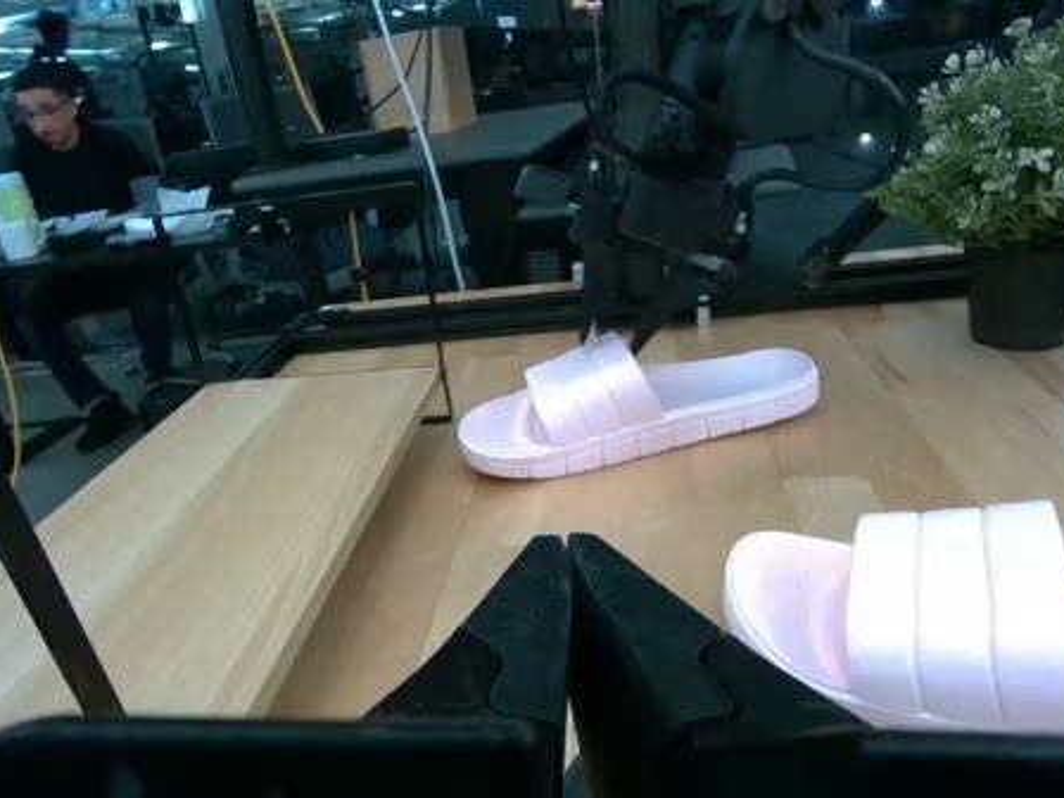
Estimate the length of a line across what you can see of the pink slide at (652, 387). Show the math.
Physical size ≈ 25.5 cm
Edge pixels: (458, 438), (794, 351)
Size in the image = √((794 - 458)² + (438 - 351)²) = 347 px
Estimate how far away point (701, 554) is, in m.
0.418
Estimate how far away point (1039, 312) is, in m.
0.574
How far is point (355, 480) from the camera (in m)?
0.451
